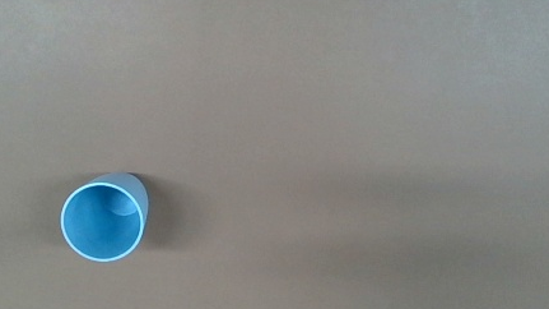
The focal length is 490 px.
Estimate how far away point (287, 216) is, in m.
0.57
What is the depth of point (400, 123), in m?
0.55
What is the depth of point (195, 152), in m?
0.56
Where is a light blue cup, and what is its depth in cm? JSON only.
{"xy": [105, 213], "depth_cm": 55.2}
